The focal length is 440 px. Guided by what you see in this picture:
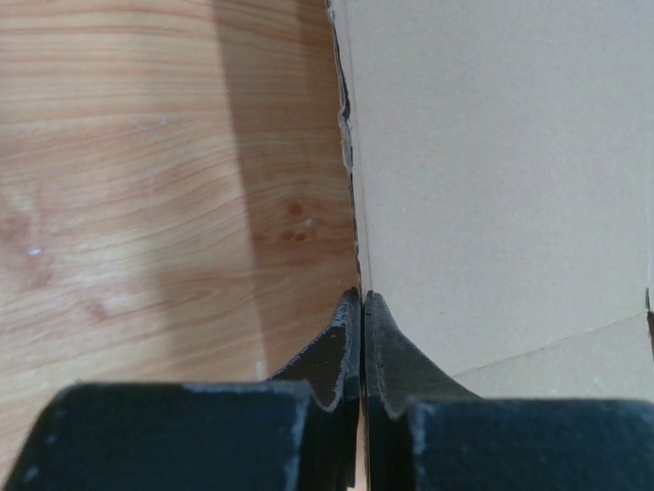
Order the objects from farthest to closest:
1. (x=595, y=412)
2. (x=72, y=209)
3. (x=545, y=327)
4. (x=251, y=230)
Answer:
(x=545, y=327) > (x=251, y=230) > (x=72, y=209) > (x=595, y=412)

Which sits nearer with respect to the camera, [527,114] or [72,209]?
[72,209]

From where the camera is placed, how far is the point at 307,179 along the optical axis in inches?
7.01

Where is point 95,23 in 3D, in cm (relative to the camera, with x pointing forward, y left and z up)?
(15.0, 7.5, 7.2)

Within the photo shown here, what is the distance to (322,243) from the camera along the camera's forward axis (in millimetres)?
183

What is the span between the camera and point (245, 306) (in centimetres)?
17.5

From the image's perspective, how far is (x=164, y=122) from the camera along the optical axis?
0.159 meters

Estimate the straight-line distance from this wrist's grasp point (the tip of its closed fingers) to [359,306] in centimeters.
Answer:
2.0

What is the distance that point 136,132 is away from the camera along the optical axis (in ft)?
0.513

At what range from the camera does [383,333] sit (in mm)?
104

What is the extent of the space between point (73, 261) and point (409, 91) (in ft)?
0.465

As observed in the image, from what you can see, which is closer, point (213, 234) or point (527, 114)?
point (213, 234)

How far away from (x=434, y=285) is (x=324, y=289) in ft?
0.174

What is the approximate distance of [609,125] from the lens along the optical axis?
0.227 metres

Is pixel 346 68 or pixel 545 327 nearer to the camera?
pixel 346 68

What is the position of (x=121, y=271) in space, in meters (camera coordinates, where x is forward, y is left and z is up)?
(0.159, 0.071, -0.009)

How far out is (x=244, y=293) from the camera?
0.174 metres

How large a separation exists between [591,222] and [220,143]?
0.643ft

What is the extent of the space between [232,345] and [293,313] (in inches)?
1.04

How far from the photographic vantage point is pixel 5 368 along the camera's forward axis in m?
0.150

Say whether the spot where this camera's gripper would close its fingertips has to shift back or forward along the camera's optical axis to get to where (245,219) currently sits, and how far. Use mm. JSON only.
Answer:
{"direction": "forward", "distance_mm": 23}

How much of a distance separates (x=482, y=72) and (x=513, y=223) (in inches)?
2.88

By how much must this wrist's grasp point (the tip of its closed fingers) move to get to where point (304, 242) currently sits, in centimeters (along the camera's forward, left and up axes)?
(3.2, 2.1, 2.0)

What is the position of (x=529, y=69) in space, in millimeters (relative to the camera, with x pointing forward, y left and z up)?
(205, -98, 85)

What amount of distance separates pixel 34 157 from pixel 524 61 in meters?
0.204

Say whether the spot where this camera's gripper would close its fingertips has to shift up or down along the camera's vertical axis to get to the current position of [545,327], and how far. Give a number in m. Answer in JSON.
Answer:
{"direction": "down", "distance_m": 0.025}

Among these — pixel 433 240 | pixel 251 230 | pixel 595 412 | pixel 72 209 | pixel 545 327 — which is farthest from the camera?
pixel 545 327
